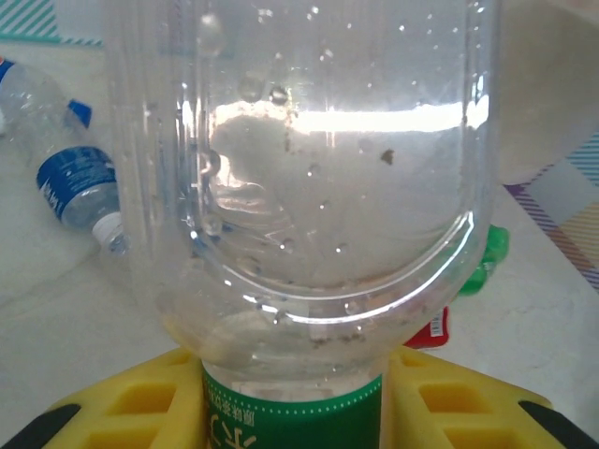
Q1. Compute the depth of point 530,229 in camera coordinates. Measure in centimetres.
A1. Somewhere near 60.3 centimetres.

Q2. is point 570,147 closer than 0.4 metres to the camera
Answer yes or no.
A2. yes

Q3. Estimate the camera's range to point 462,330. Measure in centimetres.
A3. Roughly 42.2 centimetres from the viewpoint.

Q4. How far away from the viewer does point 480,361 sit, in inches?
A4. Point 480,361 sits about 15.9 inches away.

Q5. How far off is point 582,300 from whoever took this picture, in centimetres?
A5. 53.6 centimetres.

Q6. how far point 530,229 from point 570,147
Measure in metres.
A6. Best guess: 0.467 metres.

